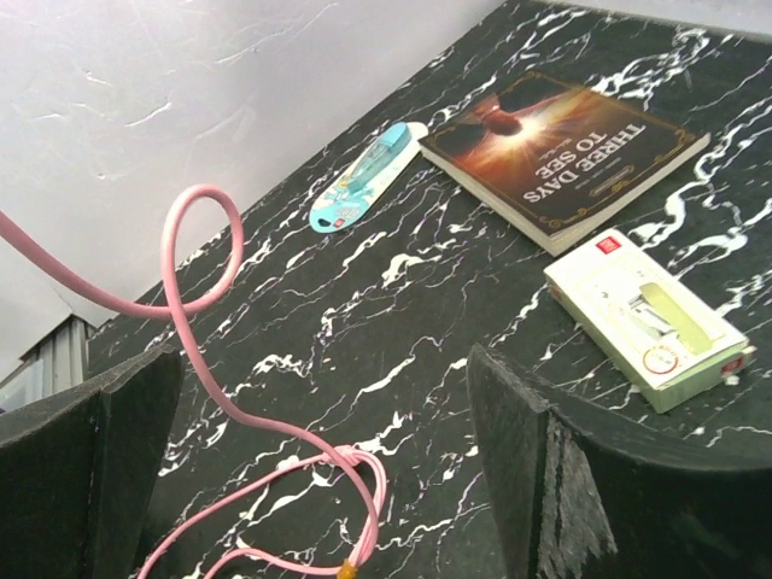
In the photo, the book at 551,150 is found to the right of the gripper.
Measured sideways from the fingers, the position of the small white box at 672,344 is 188 mm right.
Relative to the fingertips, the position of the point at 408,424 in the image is lower.
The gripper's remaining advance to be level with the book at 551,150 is 302 mm.
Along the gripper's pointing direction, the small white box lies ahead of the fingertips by 79 mm.
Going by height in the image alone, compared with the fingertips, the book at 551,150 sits higher.
